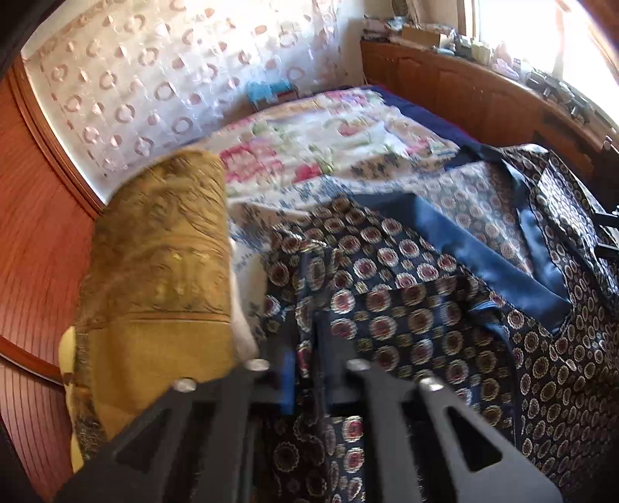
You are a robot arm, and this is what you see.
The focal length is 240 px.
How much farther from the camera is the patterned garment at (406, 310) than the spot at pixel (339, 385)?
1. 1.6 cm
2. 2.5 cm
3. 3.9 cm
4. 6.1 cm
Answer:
4. 6.1 cm
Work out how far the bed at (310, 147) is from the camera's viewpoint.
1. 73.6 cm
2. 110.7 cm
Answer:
1. 73.6 cm
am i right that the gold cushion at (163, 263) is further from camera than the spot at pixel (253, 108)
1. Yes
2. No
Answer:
2. No
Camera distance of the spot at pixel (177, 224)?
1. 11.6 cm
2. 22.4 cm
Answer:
1. 11.6 cm
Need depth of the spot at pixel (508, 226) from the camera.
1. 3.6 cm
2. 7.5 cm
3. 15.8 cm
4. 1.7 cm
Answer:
3. 15.8 cm
